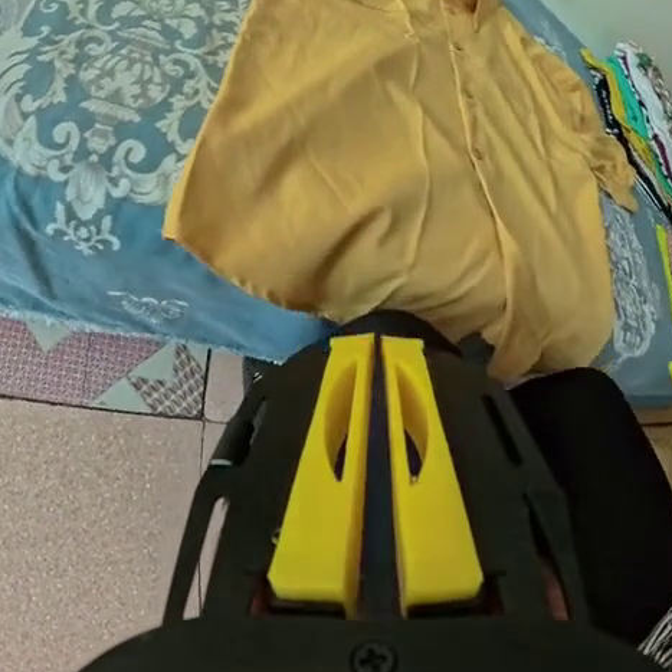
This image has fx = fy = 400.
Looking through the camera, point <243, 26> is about 315 millimetres away.
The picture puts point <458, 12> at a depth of 538 millimetres.
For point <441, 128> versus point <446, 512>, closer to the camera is point <446, 512>.
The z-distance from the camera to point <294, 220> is 296 millimetres.
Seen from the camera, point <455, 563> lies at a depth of 61 millimetres.
